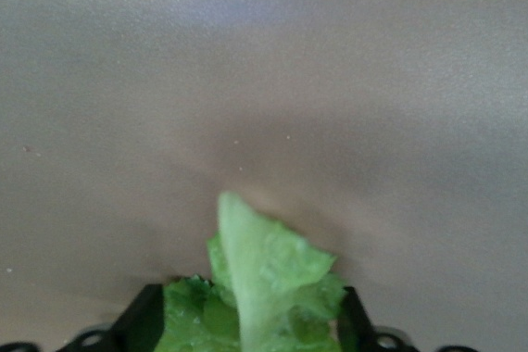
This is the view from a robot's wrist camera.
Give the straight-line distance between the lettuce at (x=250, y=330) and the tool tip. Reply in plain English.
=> Distance is 4.0 centimeters.
